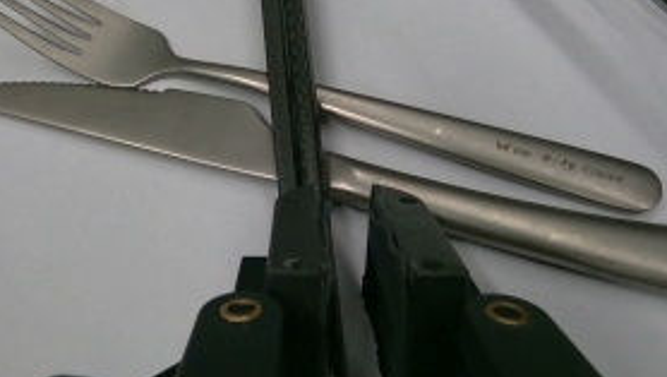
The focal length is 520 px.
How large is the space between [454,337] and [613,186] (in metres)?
0.075

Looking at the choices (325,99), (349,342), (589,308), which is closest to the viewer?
(349,342)

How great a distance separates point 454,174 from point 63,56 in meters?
0.118

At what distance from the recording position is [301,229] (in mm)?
82

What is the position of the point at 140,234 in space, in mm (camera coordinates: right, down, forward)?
(-49, 11, 128)

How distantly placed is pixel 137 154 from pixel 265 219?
0.041 meters

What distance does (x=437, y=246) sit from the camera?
78mm

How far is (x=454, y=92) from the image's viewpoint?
14.1 cm

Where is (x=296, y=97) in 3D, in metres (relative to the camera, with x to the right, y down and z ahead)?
(-0.010, -0.023, 0.134)

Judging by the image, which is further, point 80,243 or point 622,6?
point 622,6

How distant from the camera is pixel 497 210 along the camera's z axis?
4.86 inches

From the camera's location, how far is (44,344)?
11.7 centimetres

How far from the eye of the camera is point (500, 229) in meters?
0.121

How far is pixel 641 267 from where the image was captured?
11.6 cm

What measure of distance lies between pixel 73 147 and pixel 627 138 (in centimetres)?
14.4

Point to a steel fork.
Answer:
[121, 51]

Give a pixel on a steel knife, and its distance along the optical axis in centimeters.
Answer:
[121,118], 13.9 centimeters

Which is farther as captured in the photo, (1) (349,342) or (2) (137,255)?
(2) (137,255)

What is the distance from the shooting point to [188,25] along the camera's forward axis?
0.156 metres
